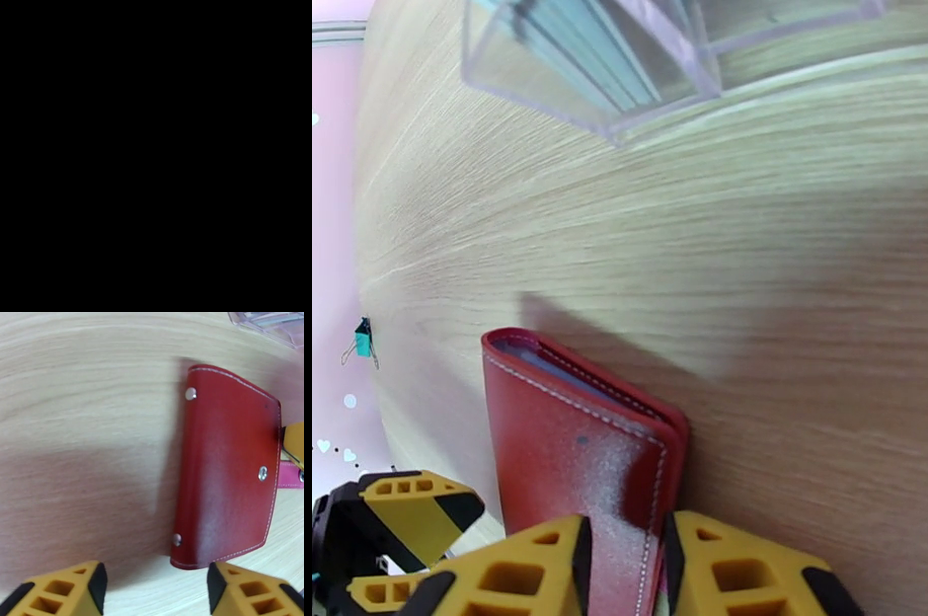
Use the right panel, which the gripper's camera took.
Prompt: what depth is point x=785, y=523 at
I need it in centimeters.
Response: about 8 cm

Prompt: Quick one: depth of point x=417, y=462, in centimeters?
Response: about 36 cm

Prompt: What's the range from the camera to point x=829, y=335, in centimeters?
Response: about 7 cm

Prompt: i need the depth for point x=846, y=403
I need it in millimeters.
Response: about 64 mm

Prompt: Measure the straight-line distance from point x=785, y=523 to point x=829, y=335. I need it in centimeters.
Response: about 4 cm

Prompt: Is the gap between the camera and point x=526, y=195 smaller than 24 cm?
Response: yep

